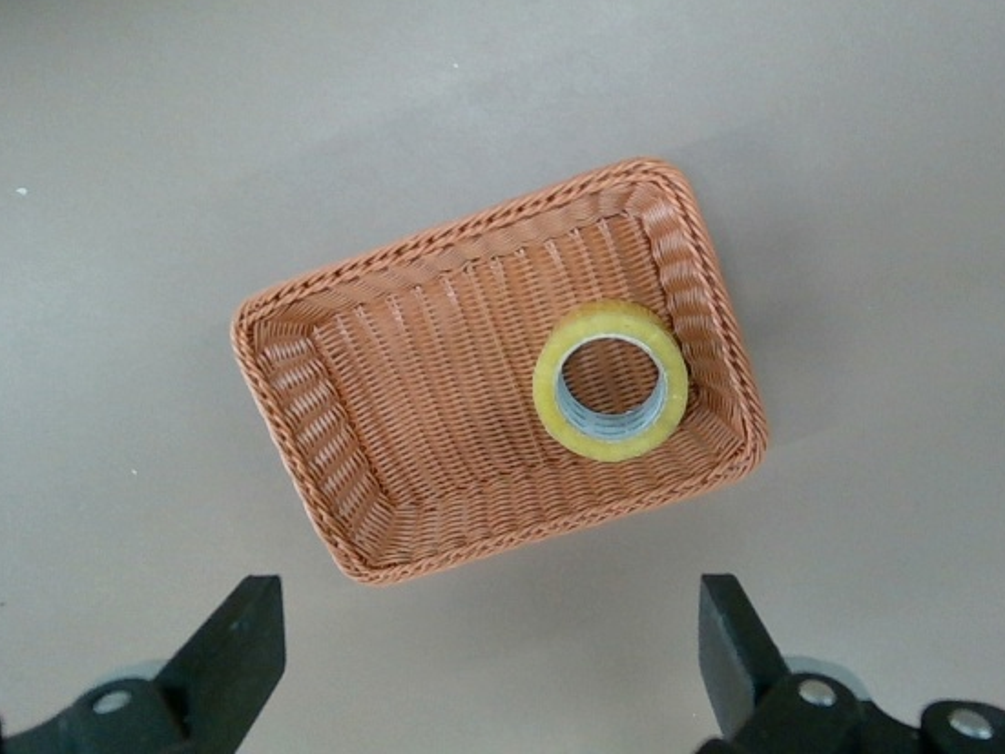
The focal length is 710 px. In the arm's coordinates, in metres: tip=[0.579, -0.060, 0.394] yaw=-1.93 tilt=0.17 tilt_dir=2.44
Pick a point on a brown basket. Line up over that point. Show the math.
Brown basket: pixel (389, 360)
Where the gripper would land: (554, 277)
Error right in the image ≈ -0.133 m
Error up in the image ≈ -0.066 m
Image right, in the arm's axes = (cos(yaw), sin(yaw)) = (cos(-1.93), sin(-1.93)) = (-0.352, -0.936)
Image up, in the arm's axes = (-sin(yaw), cos(yaw)) = (0.936, -0.352)
Move = error right * image right + error up * image up = -0.133 * (-0.352, -0.936) + (-0.066) * (0.936, -0.352) = (-0.015, 0.148) m
Goal = tip + move = (0.579, -0.060) + (-0.015, 0.148) = (0.564, 0.088) m
Distance to move = sqrt((-0.015)^2 + 0.148^2) = 0.149 m
Lined up to begin with (within 0.02 m)? 0.149 >= 0.02, so no
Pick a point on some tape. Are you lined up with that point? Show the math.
Tape: pixel (595, 435)
Where the gripper would land: (554, 277)
Error right in the image ≈ 0.031 m
Error up in the image ≈ -0.110 m
Image right, in the arm's axes = (cos(yaw), sin(yaw)) = (cos(-1.93), sin(-1.93)) = (-0.352, -0.936)
Image up, in the arm's axes = (-sin(yaw), cos(yaw)) = (0.936, -0.352)
Move = error right * image right + error up * image up = 0.031 * (-0.352, -0.936) + (-0.110) * (0.936, -0.352) = (-0.114, 0.010) m
Goal = tip + move = (0.579, -0.060) + (-0.114, 0.010) = (0.465, -0.050) m
Distance to move = sqrt((-0.114)^2 + 0.010^2) = 0.114 m
Lined up (within 0.02 m)? 0.114 >= 0.02, so no
